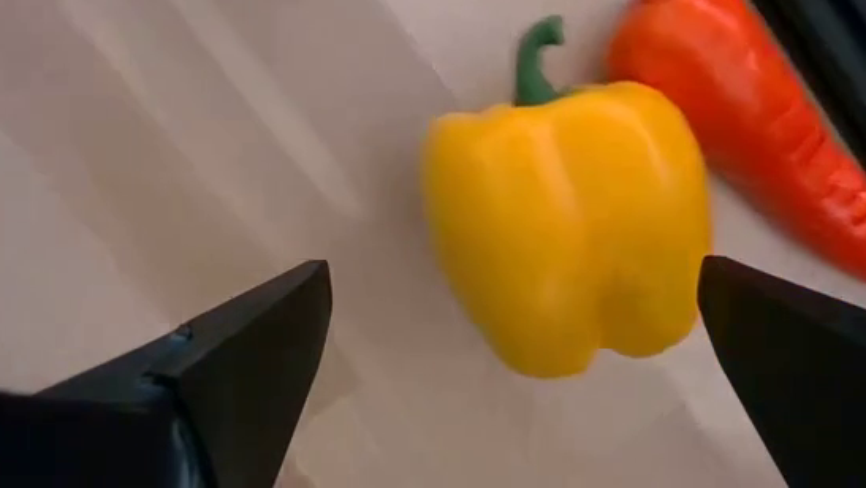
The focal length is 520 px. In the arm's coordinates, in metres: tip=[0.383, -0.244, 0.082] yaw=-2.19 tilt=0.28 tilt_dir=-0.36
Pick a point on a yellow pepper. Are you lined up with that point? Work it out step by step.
Yellow pepper: pixel (564, 184)
Spot straight below the gripper: (507, 280)
Offset right in the image ≈ 0.012 m
Offset up in the image ≈ 0.022 m
Image right, in the arm's axes = (cos(yaw), sin(yaw)) = (cos(-2.19), sin(-2.19)) = (-0.580, -0.814)
Image up, in the arm's axes = (-sin(yaw), cos(yaw)) = (0.814, -0.580)
Move = offset right * image right + offset up * image up = 0.012 * (-0.580, -0.814) + 0.022 * (0.814, -0.580) = (0.011, -0.023) m
Target = tip + move = (0.383, -0.244) + (0.011, -0.023) = (0.394, -0.267) m
Length of the move = sqrt(0.011^2 + (-0.023)^2) = 0.025 m
Lined up (within 0.02 m)? 0.025 >= 0.02, so no
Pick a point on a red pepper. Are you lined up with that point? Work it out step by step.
Red pepper: pixel (694, 49)
Spot straight below the gripper: (507, 280)
Offset right in the image ≈ 0.050 m
Offset up in the image ≈ 0.059 m
Image right, in the arm's axes = (cos(yaw), sin(yaw)) = (cos(-2.19), sin(-2.19)) = (-0.580, -0.814)
Image up, in the arm's axes = (-sin(yaw), cos(yaw)) = (0.814, -0.580)
Move = offset right * image right + offset up * image up = 0.050 * (-0.580, -0.814) + 0.059 * (0.814, -0.580) = (0.019, -0.075) m
Target = tip + move = (0.383, -0.244) + (0.019, -0.075) = (0.402, -0.319) m
Length of the move = sqrt(0.019^2 + (-0.075)^2) = 0.077 m
Lined up (within 0.02 m)? 0.077 >= 0.02, so no
